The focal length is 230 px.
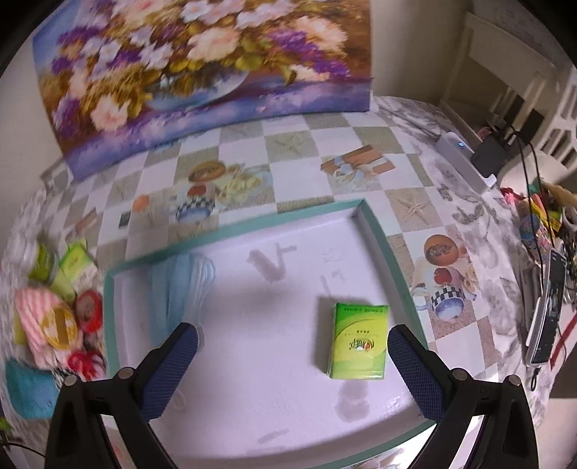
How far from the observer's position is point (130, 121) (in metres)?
0.282

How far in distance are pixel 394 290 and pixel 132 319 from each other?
27.2cm

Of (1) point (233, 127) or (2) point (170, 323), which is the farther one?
(1) point (233, 127)

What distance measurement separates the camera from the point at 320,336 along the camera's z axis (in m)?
0.186

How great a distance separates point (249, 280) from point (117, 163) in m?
0.350

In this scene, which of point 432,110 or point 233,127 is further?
point 432,110

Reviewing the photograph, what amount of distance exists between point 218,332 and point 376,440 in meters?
0.184

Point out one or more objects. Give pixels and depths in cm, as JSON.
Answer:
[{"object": "teal-rimmed white tray", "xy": [376, 233], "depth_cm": 21.2}, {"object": "flower painting", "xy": [197, 70], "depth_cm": 25.8}, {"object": "power strip", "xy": [461, 157], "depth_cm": 26.9}, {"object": "green tissue pack", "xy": [359, 341], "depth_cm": 16.0}, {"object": "blue face mask", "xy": [175, 289], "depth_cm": 18.7}]

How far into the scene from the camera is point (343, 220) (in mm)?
240

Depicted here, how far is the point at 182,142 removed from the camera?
1.059 feet

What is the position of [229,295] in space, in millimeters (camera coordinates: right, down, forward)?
(-56, 57, 206)

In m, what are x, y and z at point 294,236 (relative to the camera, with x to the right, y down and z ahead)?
(0.006, 0.002, 0.233)

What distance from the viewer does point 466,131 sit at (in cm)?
34.6

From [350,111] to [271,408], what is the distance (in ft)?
1.392

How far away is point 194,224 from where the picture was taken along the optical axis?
248 mm

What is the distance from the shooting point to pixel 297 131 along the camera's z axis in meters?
0.315

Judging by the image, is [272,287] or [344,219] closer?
[272,287]

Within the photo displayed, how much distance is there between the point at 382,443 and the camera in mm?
124
